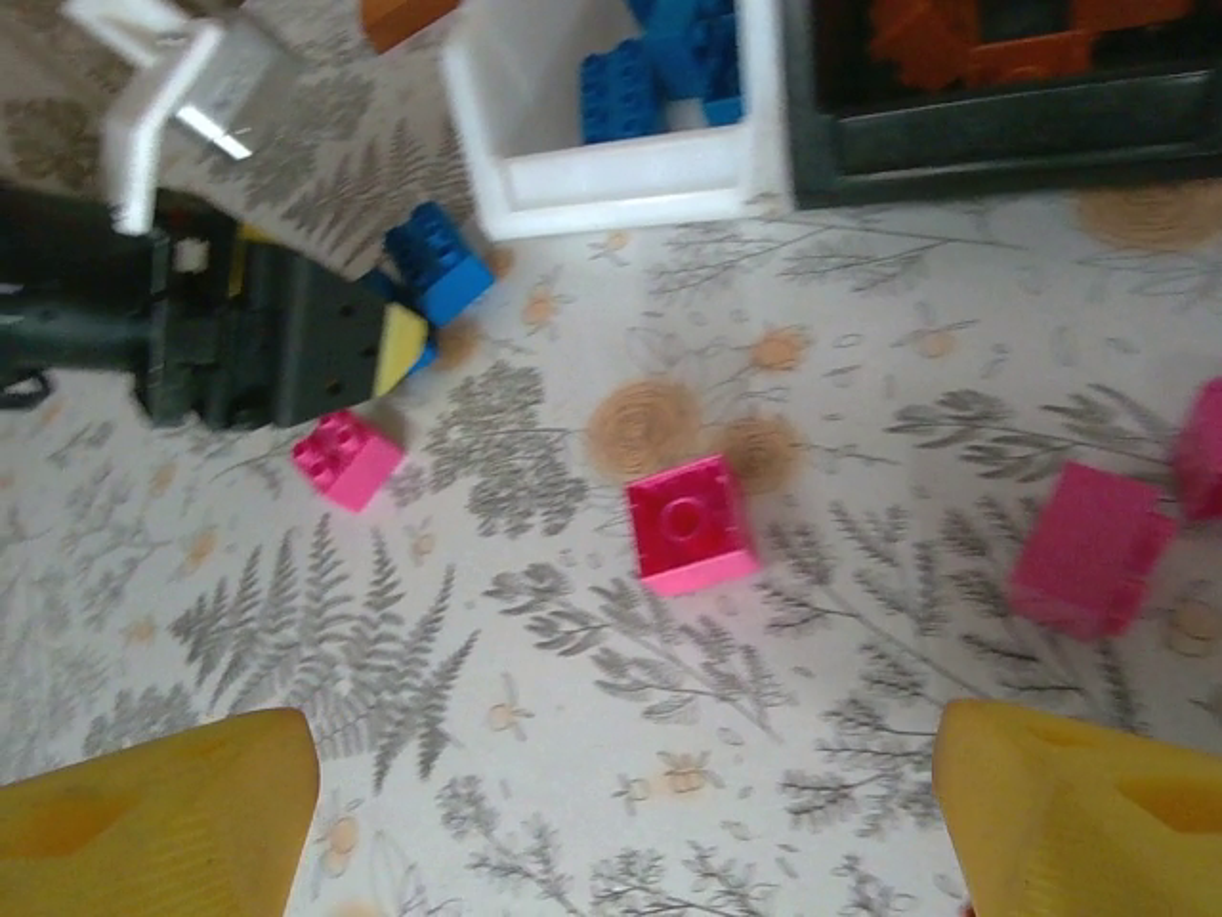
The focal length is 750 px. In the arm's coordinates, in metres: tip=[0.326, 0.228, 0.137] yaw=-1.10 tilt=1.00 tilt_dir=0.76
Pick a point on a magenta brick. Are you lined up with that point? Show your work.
Magenta brick: at (346, 457)
Going straight down, the gripper lands at: (815, 800)
Offset right in the image ≈ -0.157 m
Offset up in the image ≈ 0.126 m
Image right, in the arm's axes = (cos(yaw), sin(yaw)) = (cos(-1.10), sin(-1.10)) = (0.454, -0.891)
Image up, in the arm's axes = (-sin(yaw), cos(yaw)) = (0.891, 0.454)
Move = offset right * image right + offset up * image up = -0.157 * (0.454, -0.891) + 0.126 * (0.891, 0.454) = (0.041, 0.197) m
Goal = tip + move = (0.326, 0.228) + (0.041, 0.197) = (0.367, 0.425) m
Distance to move = sqrt(0.041^2 + 0.197^2) = 0.201 m
Lined up (within 0.02 m)? 0.201 >= 0.02, so no
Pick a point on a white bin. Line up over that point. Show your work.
White bin: at (516, 52)
Going straight down, the gripper lands at: (815, 800)
Offset right in the image ≈ -0.064 m
Offset up in the image ≈ 0.260 m
Image right, in the arm's axes = (cos(yaw), sin(yaw)) = (cos(-1.10), sin(-1.10)) = (0.454, -0.891)
Image up, in the arm's axes = (-sin(yaw), cos(yaw)) = (0.891, 0.454)
Move = offset right * image right + offset up * image up = -0.064 * (0.454, -0.891) + 0.260 * (0.891, 0.454) = (0.203, 0.175) m
Goal = tip + move = (0.326, 0.228) + (0.203, 0.175) = (0.529, 0.403) m
Distance to move = sqrt(0.203^2 + 0.175^2) = 0.268 m
Lined up to begin with (within 0.02 m)? 0.268 >= 0.02, so no
